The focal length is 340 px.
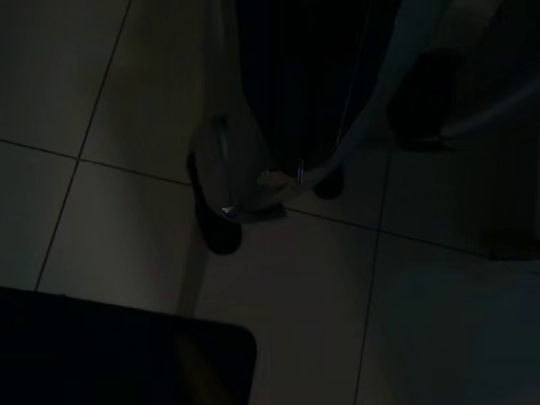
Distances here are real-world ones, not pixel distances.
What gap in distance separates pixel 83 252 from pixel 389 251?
1.857 feet

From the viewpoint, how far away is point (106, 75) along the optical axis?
59.9 centimetres

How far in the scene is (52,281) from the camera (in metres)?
0.55

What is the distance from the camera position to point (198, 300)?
23.29 inches

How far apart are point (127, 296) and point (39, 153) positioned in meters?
0.29

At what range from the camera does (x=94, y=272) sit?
1.843 feet

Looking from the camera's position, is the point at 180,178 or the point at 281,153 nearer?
the point at 281,153

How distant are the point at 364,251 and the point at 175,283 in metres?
0.36

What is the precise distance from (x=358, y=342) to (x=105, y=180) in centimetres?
55.5

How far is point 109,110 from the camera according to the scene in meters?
0.59

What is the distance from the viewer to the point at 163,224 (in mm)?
591

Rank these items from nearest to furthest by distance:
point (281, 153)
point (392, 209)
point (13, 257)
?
point (281, 153), point (13, 257), point (392, 209)

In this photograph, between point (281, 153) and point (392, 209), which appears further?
point (392, 209)

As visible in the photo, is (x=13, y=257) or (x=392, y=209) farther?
(x=392, y=209)

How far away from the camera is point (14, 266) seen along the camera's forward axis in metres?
0.54

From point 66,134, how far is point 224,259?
351 millimetres

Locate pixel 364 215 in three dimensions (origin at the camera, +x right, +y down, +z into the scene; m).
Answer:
(0.186, 0.014, 0.669)

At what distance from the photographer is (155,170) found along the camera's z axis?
0.60 meters

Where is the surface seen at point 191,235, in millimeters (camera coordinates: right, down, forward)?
(-141, 49, 598)

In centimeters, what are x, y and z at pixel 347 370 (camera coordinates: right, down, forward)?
(14.6, 31.1, 63.8)

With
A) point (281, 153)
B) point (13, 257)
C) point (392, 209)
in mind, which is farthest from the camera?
point (392, 209)

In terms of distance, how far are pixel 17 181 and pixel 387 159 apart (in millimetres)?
679

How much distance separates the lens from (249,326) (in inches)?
23.92
